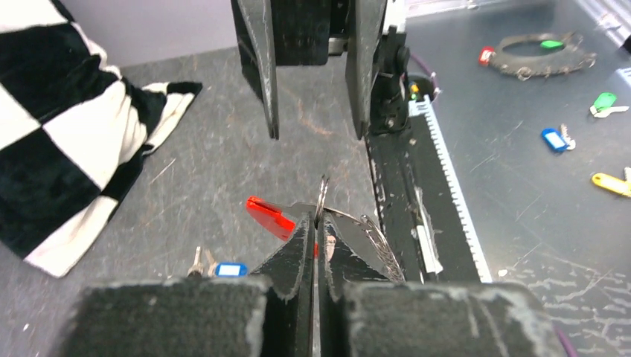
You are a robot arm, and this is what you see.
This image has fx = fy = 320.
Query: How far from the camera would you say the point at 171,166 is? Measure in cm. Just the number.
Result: 61.8
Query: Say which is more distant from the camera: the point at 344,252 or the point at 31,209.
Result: point at 31,209
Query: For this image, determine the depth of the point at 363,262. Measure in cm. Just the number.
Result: 9.0
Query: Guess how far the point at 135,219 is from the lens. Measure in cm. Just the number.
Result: 56.0
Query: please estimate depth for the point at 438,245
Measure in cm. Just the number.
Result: 45.5
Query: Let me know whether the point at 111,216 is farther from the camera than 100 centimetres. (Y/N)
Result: N
